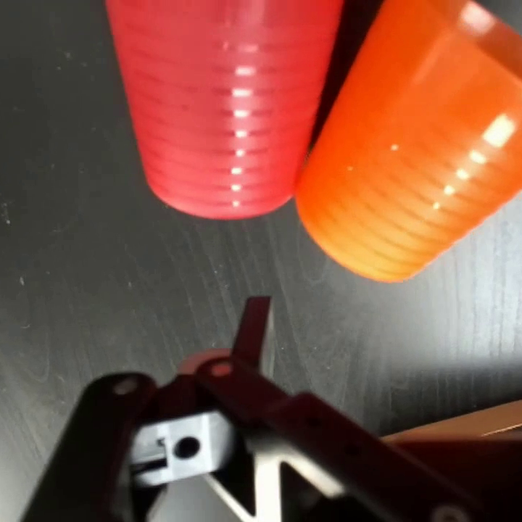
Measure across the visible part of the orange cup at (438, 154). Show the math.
Real span ≈ 6.4 cm
Edge pixels: (358, 55), (489, 216)
Apparent span = √((489 - 358)² + (216 - 55)²) = 208 px
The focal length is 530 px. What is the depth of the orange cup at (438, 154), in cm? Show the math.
Depth = focal length × real span / apparent span = 530 × 6.4 / 208 = 16.3 cm
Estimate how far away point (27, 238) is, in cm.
27.2
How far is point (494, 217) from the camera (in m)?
0.23
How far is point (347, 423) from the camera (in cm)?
9.1
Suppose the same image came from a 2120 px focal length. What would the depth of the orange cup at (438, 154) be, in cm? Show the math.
Depth = focal length × real span / apparent span = 2120 × 6.4 / 208 = 65.2 cm
